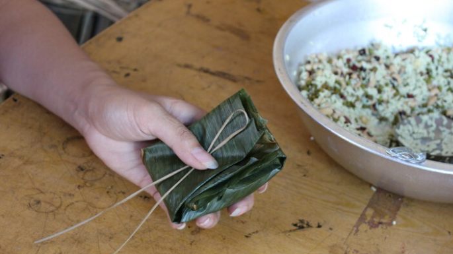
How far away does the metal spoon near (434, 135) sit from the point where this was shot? 846mm
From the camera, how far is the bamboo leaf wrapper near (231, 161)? 714mm
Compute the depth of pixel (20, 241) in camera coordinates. 728mm
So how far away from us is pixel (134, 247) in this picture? 731mm
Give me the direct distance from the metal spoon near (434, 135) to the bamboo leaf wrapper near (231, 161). 246mm
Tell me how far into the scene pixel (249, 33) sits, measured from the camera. 995mm
